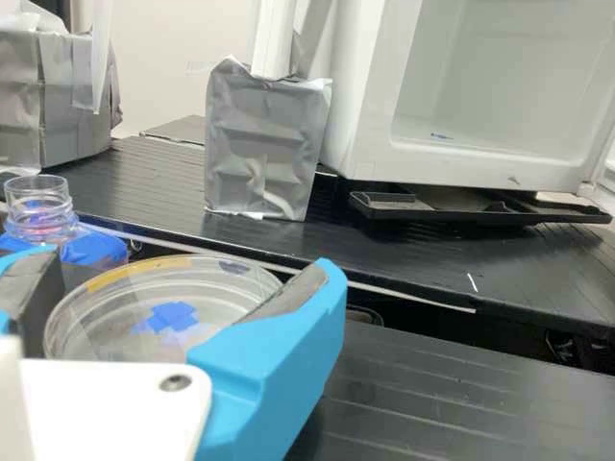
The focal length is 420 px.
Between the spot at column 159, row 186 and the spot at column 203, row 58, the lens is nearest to the spot at column 159, row 186.
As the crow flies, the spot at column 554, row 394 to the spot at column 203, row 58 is 106.2 centimetres.
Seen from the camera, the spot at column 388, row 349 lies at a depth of 20.6 centimetres.
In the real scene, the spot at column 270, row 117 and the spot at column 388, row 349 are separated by 20.8 centimetres, point to point.
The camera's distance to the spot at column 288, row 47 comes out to 33.9 centimetres.
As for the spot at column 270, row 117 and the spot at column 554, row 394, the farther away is the spot at column 270, row 117.
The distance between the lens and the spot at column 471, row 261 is 34.3 centimetres.
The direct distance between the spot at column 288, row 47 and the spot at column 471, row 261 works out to 22.8 centimetres.
